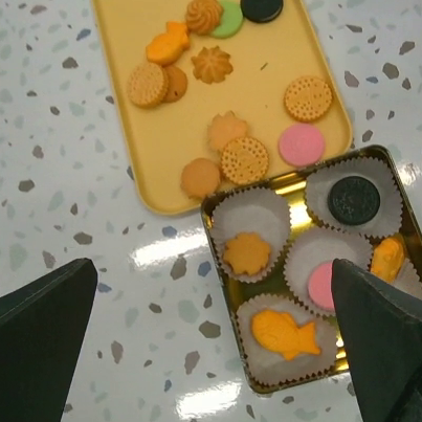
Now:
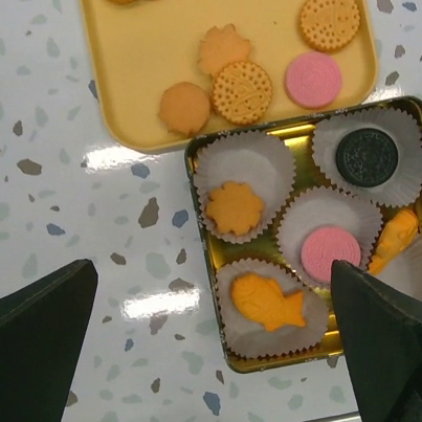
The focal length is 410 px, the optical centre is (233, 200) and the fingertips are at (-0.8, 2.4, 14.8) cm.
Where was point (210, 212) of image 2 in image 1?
[227, 258]
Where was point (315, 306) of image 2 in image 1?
[328, 334]
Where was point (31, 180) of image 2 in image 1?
[84, 248]
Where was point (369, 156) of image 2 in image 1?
[354, 199]
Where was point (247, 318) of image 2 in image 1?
[267, 349]
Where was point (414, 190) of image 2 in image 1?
[396, 221]
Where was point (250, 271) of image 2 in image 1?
[267, 308]
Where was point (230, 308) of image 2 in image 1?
[252, 342]
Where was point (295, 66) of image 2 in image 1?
[286, 136]
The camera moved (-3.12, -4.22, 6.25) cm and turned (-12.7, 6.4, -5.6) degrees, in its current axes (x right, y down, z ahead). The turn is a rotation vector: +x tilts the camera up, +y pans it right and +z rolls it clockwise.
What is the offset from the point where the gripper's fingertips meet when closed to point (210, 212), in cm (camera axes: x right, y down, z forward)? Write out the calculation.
Match in image 1: (227, 258)
Lens distortion: small
Corrected for the turn = (227, 258) rotated by (12.7, -6.4, 5.6) degrees = (180, 164)
Shift in y = 164 − 212 = -48 px
Pixels from centre = 164 − 200 = -36 px
Depth = (focal length × move down − pixels from centre × move ahead) / shift = (410 × (-4.22) − (-36) × 6.25) / (-48) = (-1730.2 − (-225)) / (-48) = -1505.2 / (-48) = 31.4 cm
Right of the camera = (x − centre x) × depth / focal length = (210 − 233) × 31.4 / 410 = -1.8 cm
Down from the camera = (y − centre y) × depth / focal length = (212 − 200) × 31.4 / 410 = 0.9 cm
Offset = (right, down, depth) − fingertips = (-1.8, 0.9, 31.4) − (-0.8, 2.4, 14.8) = (-1.0, -1.5, 16.6) cm
Between the fingers? no
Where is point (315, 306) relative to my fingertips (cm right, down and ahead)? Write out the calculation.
Match in image 1: (328, 334)
Lens distortion: small
Corrected for the turn = (328, 334) rotated by (12.7, -6.4, 5.6) degrees = (269, 243)
Shift in y = 243 − 306 = -63 px
Pixels from centre = 243 − 200 = 43 px
Depth = (focal length × move down − pixels from centre × move ahead) / shift = (410 × (-4.22) − 43 × 6.25) / (-63) = (-1730.2 − 268.75) / (-63) = -1998.95 / (-63) = 31.7 cm
Right of the camera = (x − centre x) × depth / focal length = (315 − 233) × 31.7 / 410 = 6.3 cm
Down from the camera = (y − centre y) × depth / focal length = (306 − 200) × 31.7 / 410 = 8.2 cm
Offset = (right, down, depth) − fingertips = (6.3, 8.2, 31.7) − (-0.8, 2.4, 14.8) = (7.1, 5.8, 16.9) cm
Between the fingers? no
